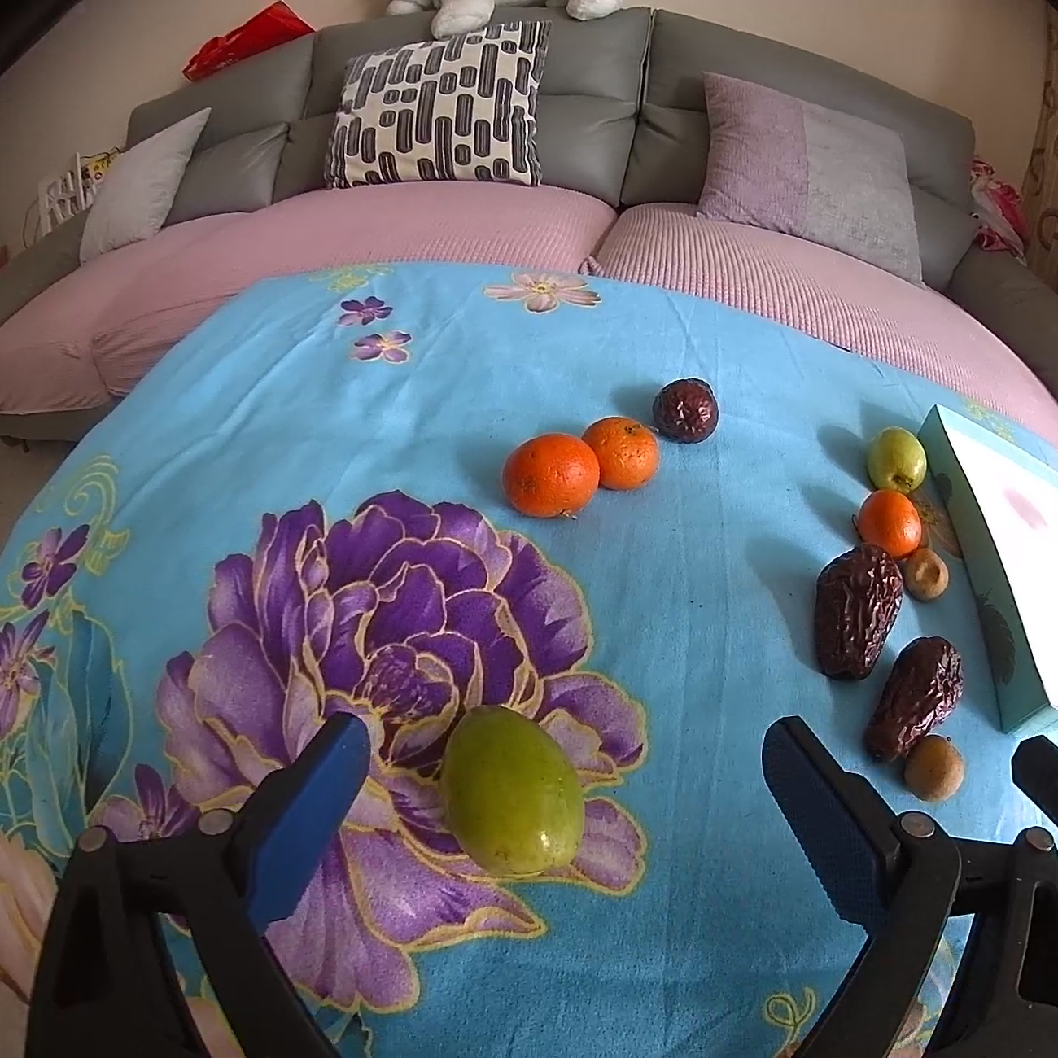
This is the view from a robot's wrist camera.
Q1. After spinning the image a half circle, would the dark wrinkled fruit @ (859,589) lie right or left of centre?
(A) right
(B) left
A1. B

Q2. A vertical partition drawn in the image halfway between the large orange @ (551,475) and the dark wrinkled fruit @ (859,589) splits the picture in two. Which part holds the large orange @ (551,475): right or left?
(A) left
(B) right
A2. A

